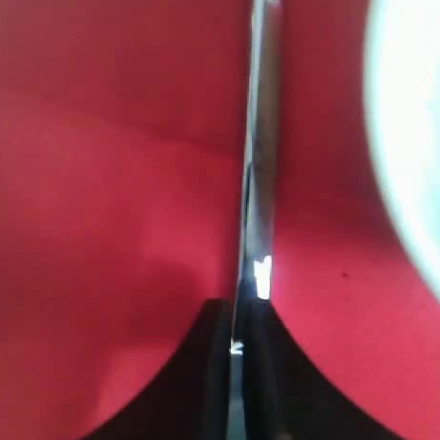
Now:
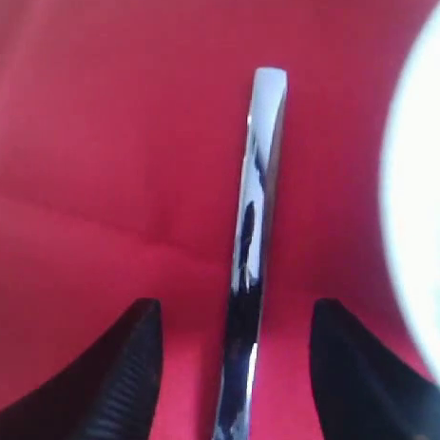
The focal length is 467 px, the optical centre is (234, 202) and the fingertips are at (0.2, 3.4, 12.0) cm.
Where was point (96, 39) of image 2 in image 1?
out of view
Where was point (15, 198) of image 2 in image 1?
[16, 92]
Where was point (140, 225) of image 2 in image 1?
[150, 122]
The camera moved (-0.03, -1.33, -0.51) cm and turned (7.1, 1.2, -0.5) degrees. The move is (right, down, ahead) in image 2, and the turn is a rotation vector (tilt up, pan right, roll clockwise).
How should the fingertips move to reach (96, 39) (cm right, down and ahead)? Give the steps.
Same point in image 1: out of view, so can't triangulate
Estimated depth ≈ 14.0 cm
Right of the camera = (x - centre x) · depth / focal length = (96 - 234) · 14.0 / 467 = -4.1 cm
Down from the camera = (y - centre y) · depth / focal length = (39 - 202) · 14.0 / 467 = -4.9 cm
Offset = (right, down, depth) - fingertips = (-4.1, -4.9, 14.0) - (0.2, 3.4, 12.0) = (-4.3, -8.3, 2.0) cm
Between the fingers? no
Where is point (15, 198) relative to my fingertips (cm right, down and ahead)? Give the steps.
Same point in image 1: (16, 92)
Lens distortion: small
With the camera's turn undone = (16, 92) rotated by (-7.1, -1.2, 0.5) degrees = (10, 149)
Parallax in y = 149 - 198 = -49 px
Pixels from centre = 149 - 202 = -53 px
Depth = (focal length · move down - pixels from centre · move ahead) / parallax = (467 · (-1.33) - (-53) · (-0.51)) / (-49) = (-621.11 - 27.03) / (-49) = -648.14 / (-49) = 13.2 cm
Right of the camera = (x - centre x) · depth / focal length = (15 - 234) · 13.2 / 467 = -6.2 cm
Down from the camera = (y - centre y) · depth / focal length = (198 - 202) · 13.2 / 467 = -0.1 cm
Offset = (right, down, depth) - fingertips = (-6.2, -0.1, 13.2) - (0.2, 3.4, 12.0) = (-6.4, -3.5, 1.2) cm
Between the fingers? no
